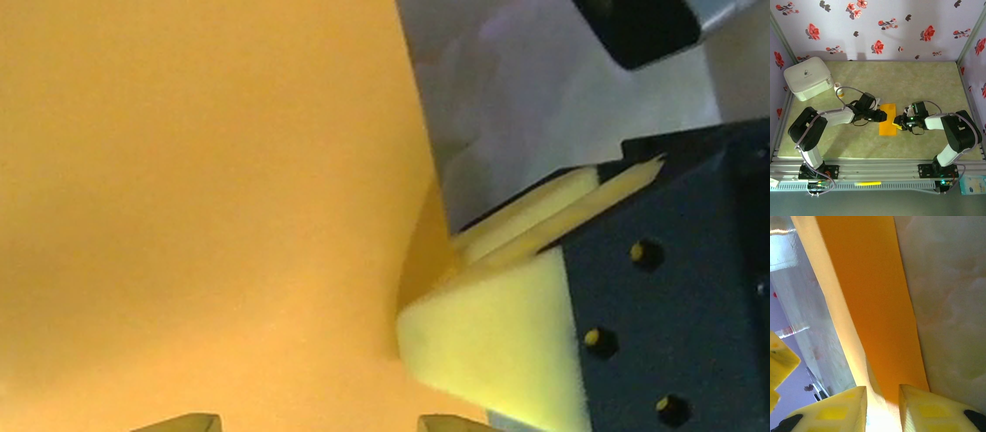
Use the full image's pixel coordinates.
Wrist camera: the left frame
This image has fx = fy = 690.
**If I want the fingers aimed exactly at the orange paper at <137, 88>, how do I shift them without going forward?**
Left by 3.3 centimetres and up by 2.8 centimetres.

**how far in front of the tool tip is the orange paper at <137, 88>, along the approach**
4.8 centimetres.

